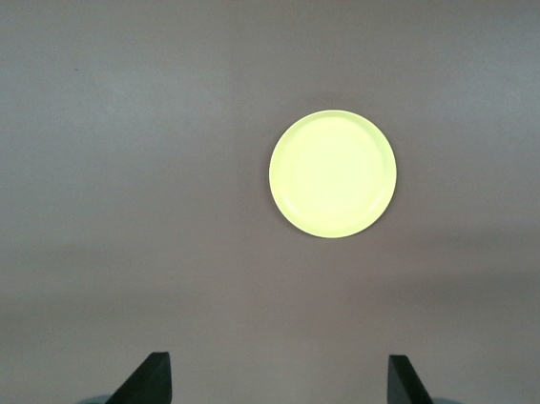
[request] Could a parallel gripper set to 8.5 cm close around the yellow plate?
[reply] Nope
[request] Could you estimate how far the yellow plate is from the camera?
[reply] Roughly 54.2 cm
